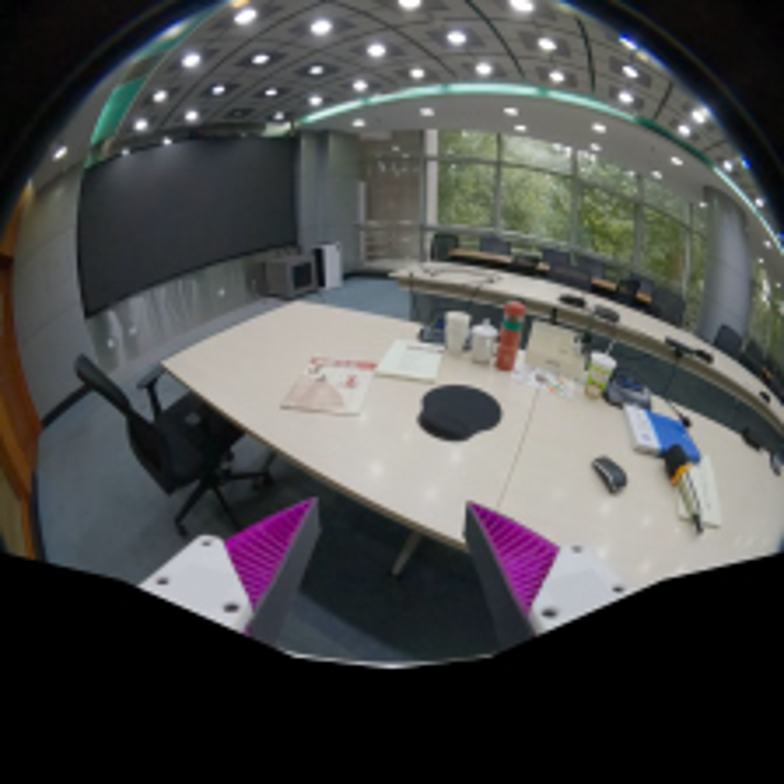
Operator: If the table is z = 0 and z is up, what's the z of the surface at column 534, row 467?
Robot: 0.0 cm.
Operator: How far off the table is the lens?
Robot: 45.2 cm.
